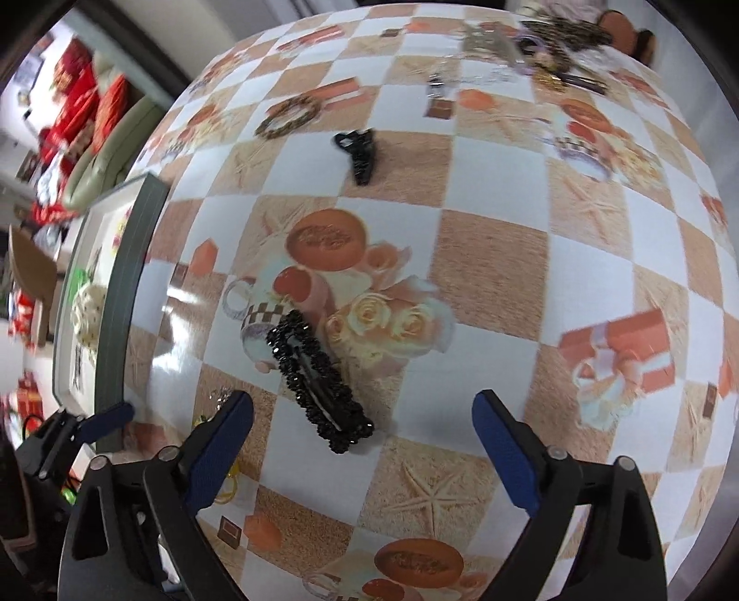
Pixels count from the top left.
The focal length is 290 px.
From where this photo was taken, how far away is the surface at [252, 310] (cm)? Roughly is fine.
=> 17cm
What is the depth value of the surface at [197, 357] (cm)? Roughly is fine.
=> 18cm
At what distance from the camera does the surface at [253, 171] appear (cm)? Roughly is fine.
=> 20cm
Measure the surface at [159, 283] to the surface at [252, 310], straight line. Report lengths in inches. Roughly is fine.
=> 5in
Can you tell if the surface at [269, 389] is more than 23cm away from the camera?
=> no
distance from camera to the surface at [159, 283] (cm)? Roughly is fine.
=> 21cm
